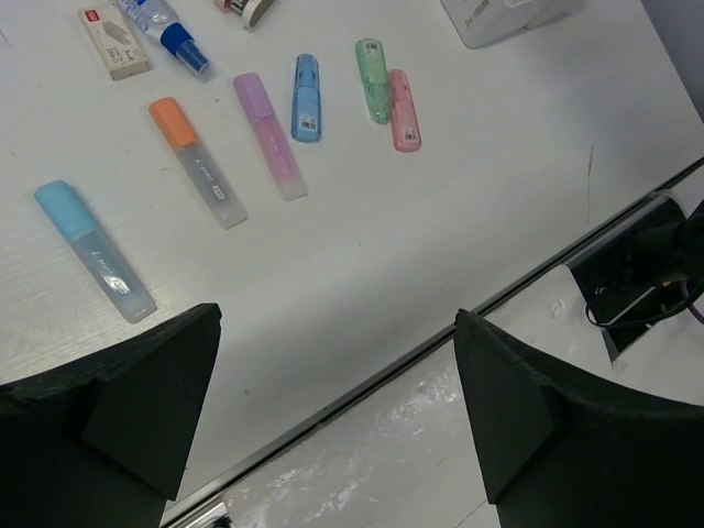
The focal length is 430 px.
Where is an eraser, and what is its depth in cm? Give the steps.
Pixel: (121, 52)
Endpoints: (97, 48), (130, 30)
Size in the image = sqrt((130 - 97)**2 + (48 - 30)**2) = 38 px
Physical size ~ 3.0 cm
Distance = focal length * physical size / size in the image = 430 * 3.0 / 38 = 33.9 cm
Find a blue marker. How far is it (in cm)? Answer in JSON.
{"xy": [306, 131], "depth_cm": 38.4}
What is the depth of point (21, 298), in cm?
30.7
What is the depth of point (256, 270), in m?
0.365
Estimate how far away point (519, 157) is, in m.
0.476
